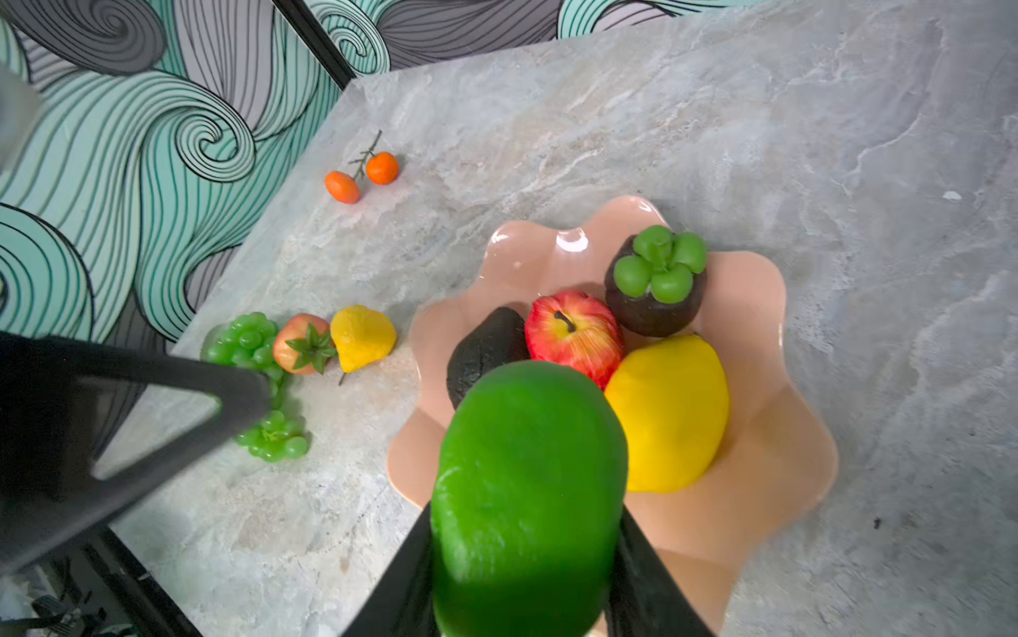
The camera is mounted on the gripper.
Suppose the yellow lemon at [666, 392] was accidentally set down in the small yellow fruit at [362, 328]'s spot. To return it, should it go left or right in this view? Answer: Right.
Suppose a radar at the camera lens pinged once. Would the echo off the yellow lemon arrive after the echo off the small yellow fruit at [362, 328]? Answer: No.
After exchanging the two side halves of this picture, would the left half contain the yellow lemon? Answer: Yes.
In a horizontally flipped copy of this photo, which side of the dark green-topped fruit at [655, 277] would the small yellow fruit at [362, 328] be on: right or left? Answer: Right.
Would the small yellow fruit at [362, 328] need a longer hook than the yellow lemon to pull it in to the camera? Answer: Yes.
